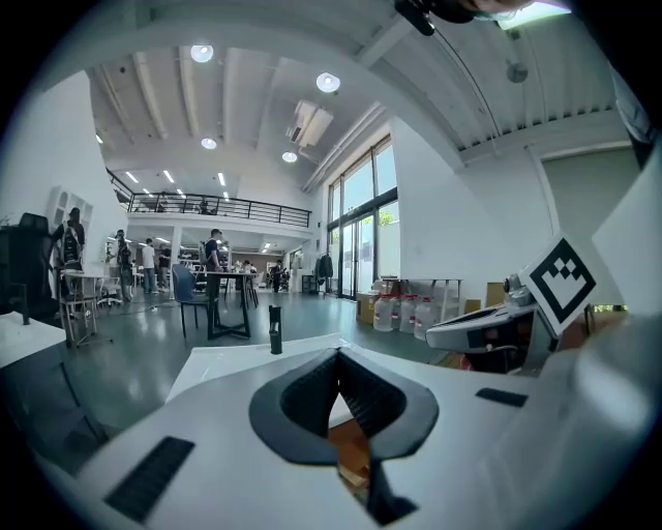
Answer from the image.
Q1. What distance is the spot at pixel 367,313 from the camera at?
A1. The spot at pixel 367,313 appears at a camera distance of 242 centimeters.

Q2. How far into the scene is the spot at pixel 332,320, counting from the camera?
A2. The spot at pixel 332,320 is at a depth of 261 centimeters.

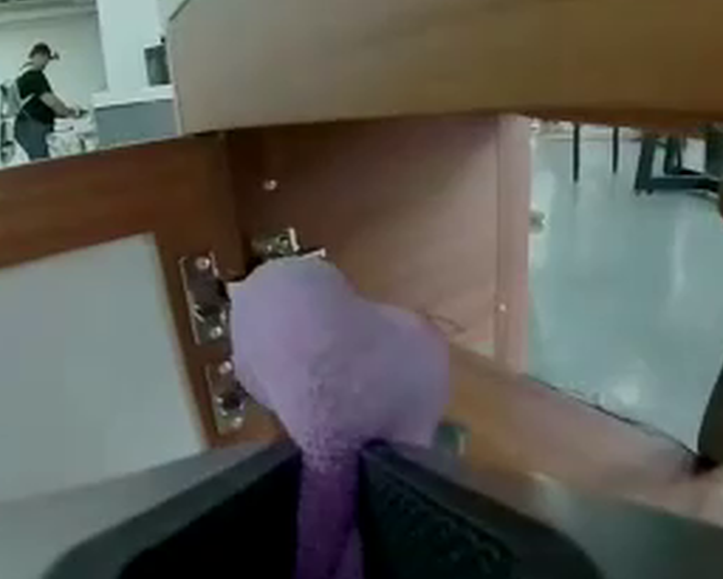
Q3. What distance is the wooden shelf located at 704,495 from the camera at?
A3. The wooden shelf located at 704,495 appears at a camera distance of 24 centimeters.

Q4. How far into the scene is the spot at pixel 134,233, counting from the camera?
A4. The spot at pixel 134,233 is at a depth of 22 centimeters.

